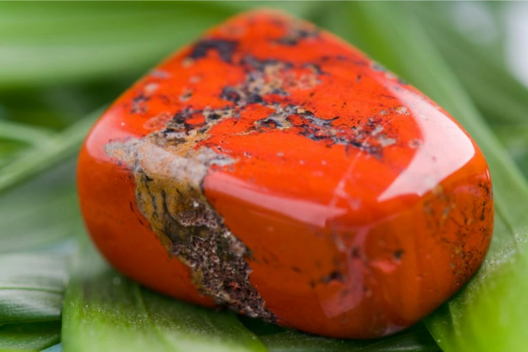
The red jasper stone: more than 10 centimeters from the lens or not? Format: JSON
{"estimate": false}
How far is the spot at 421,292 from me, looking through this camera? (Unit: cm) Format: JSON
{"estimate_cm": 5.9}
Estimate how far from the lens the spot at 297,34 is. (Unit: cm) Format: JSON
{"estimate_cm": 7.8}
